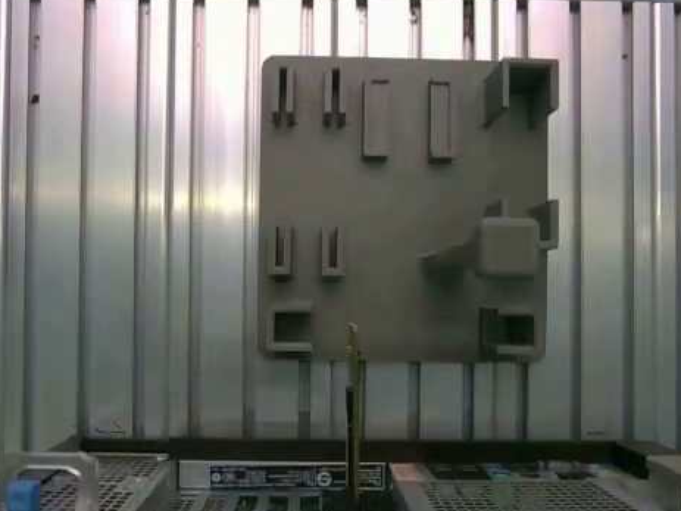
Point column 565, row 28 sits 45 cm from the camera.
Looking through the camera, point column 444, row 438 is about 42 cm away.
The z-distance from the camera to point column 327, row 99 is 40 cm.
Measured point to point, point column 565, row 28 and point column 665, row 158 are 12 cm apart.
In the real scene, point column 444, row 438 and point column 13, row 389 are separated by 31 cm, point to point.
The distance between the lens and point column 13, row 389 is 40 cm.
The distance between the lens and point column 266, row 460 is 39 cm.
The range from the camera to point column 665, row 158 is 45 cm.
